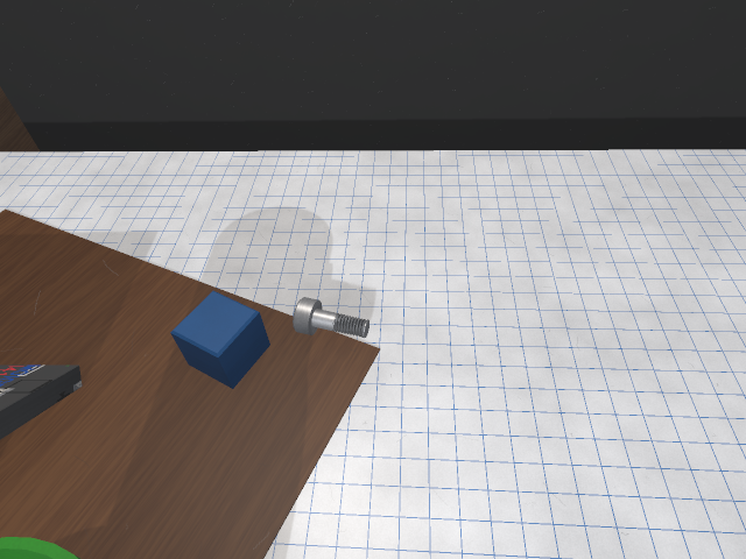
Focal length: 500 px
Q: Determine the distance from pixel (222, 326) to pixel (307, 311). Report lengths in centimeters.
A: 5.1 cm.
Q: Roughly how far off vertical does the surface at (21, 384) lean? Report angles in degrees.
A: 53 degrees.
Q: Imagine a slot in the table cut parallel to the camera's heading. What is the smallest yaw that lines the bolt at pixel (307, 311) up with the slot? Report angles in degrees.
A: 70 degrees.
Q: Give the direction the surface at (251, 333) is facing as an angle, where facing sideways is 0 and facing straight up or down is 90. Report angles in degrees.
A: 0 degrees.
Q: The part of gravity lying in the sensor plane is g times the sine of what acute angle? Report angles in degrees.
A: 43 degrees.
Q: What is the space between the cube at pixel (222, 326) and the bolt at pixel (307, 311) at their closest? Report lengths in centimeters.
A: 1.7 cm.
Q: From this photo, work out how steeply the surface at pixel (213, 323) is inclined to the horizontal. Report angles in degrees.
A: 0 degrees.
